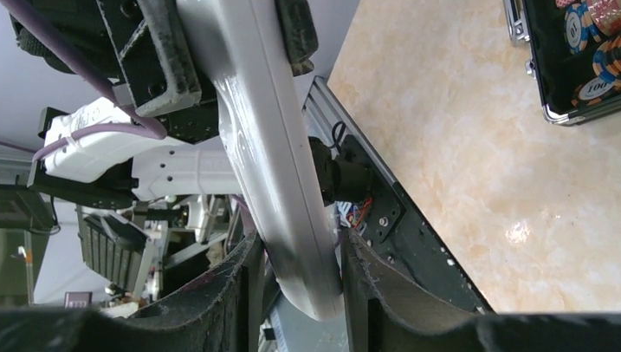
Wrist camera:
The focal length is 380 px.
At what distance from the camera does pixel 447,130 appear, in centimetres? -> roughly 46 cm
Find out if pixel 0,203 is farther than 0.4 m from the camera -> yep
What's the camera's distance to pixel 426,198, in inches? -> roughly 19 in
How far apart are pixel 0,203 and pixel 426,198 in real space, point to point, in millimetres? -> roughly 749 mm
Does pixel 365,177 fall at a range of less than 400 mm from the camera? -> nope
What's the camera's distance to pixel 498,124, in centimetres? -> roughly 39 cm
